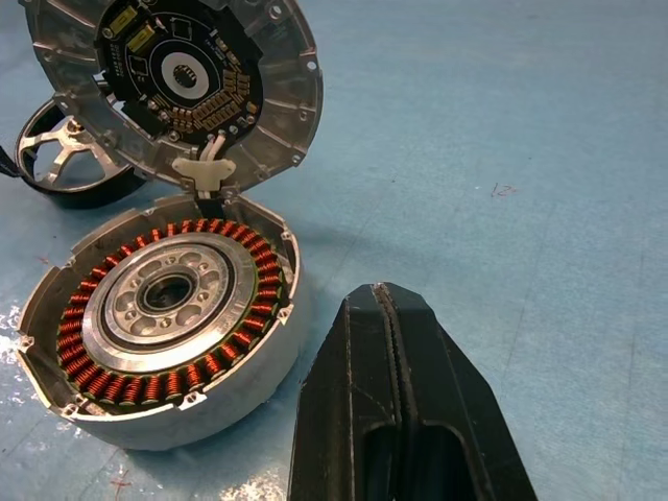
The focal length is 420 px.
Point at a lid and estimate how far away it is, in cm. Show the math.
Location: (212, 109)
Opposite edges: (54, 98), (321, 98)
Size in the image = 321 - 54 = 267 px
True size ~ 9.7 cm
Depth = focal length * true size / size in the image = 420 * 9.7 / 267 = 15.3 cm
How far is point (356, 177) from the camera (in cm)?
23.0
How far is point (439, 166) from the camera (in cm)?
22.6
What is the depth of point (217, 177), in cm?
17.0
